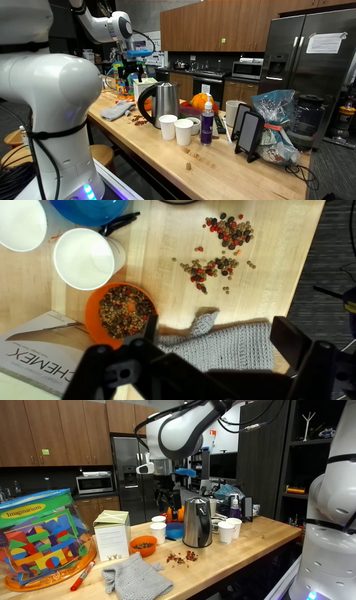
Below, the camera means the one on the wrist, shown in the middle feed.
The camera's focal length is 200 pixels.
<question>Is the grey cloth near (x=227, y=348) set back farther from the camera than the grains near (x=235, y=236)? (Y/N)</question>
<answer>Y</answer>
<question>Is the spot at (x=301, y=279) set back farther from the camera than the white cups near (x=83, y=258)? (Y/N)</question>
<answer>Y</answer>
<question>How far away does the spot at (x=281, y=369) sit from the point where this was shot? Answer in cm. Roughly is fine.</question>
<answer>38 cm</answer>
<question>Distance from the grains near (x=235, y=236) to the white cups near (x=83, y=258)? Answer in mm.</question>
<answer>238 mm</answer>
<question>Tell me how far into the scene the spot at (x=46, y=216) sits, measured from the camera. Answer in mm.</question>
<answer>247 mm</answer>
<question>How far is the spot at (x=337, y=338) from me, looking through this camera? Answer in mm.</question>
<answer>1418 mm</answer>
